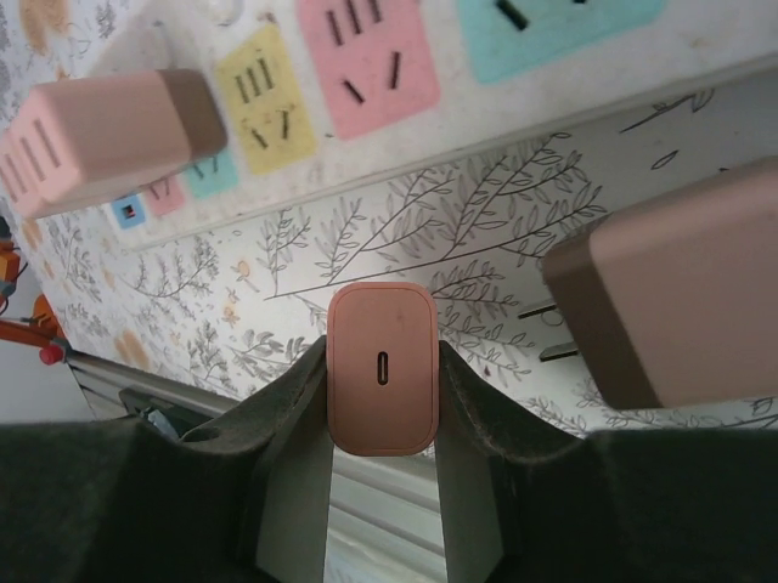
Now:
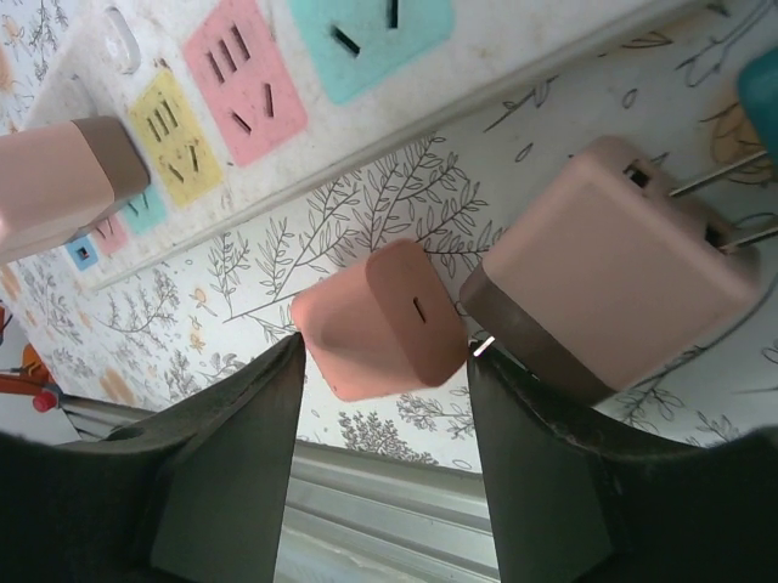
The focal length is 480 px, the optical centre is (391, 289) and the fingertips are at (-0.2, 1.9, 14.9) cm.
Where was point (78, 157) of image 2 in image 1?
[161, 110]
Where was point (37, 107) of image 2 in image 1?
[106, 52]
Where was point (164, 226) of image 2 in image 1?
[232, 193]
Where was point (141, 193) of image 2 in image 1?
[212, 156]
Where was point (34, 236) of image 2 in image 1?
[97, 189]
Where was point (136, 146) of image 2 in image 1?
[217, 105]
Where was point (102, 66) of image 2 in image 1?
[194, 14]
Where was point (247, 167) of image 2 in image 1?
[350, 140]
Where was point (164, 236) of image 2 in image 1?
[230, 203]
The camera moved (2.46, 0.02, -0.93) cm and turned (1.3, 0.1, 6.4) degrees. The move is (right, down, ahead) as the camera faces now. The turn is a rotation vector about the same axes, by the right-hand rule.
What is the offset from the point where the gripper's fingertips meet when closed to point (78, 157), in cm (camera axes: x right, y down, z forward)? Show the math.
Match in image 1: (161, 110)
Lens distortion: small
Without the rotation = (161, 110) rotated by (-1.3, -0.1, -6.4) degrees = (144, 149)
Shift in x = 144 − 78 = 66 px
Pixels from centre = 144 − 391 = -247 px
Depth = (focal length × move right − pixels from centre × move ahead) ÷ shift = (480 × 2.46 − (-247) × (-0.93)) ÷ 66 = (1180.8 − 229.71) ÷ 66 = 951.09 ÷ 66 = 14.4 cm
Right of the camera = (x − centre x) × depth ÷ focal length = (78 − 391) × 14.4 ÷ 480 = -9.4 cm
Down from the camera = (y − centre y) × depth ÷ focal length = (157 − 289) × 14.4 ÷ 480 = -4.0 cm
Offset = (right, down, depth) − fingertips = (-9.4, -4.0, 14.4) − (-0.2, 1.9, 14.9) = (-9.2, -5.9, -0.5) cm
Between the fingers? no
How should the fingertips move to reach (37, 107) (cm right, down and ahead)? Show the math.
Match in image 1: (106, 52)
Lens distortion: small
Without the rotation = (106, 52) rotated by (-1.3, -0.1, -6.4) degrees = (84, 98)
Shift in x = 84 − 37 = 47 px
Pixels from centre = 84 − 391 = -307 px
Depth = (focal length × move right − pixels from centre × move ahead) ÷ shift = (480 × 2.46 − (-307) × (-0.93)) ÷ 47 = (1180.8 − 285.51) ÷ 47 = 895.29 ÷ 47 = 19.0 cm
Right of the camera ≈ -14.2 cm
Down from the camera ≈ -7.3 cm
Offset = (right, down, depth) − fingertips = (-14.2, -7.3, 19.0) − (-0.2, 1.9, 14.9) = (-14.0, -9.2, 4.1) cm
Between the fingers? no
